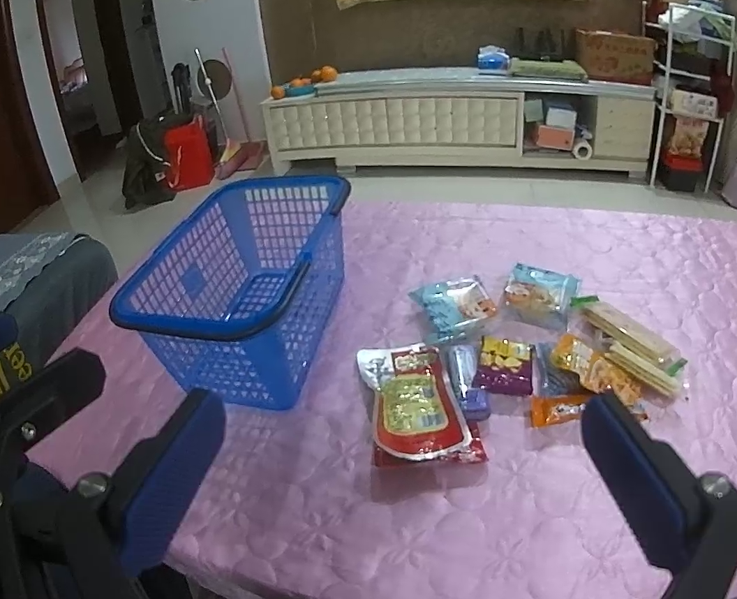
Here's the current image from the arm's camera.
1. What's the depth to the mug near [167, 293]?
There isn't a mug in this view.
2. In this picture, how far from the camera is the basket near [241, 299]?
0.521 m
